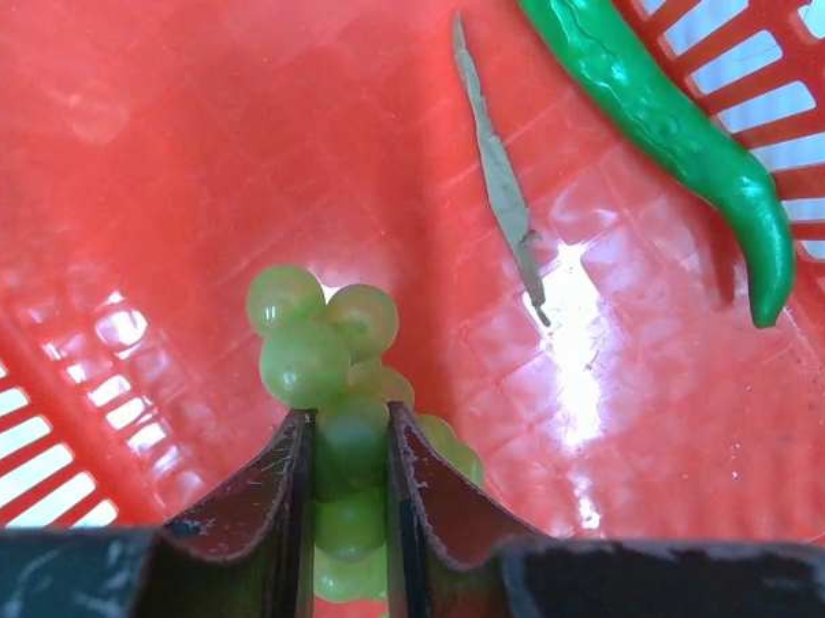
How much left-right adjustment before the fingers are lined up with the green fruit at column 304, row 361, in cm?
1.1 centimetres to the left, roughly.
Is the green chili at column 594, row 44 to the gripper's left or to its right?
Should be right.
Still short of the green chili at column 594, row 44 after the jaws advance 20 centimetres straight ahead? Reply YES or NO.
NO.
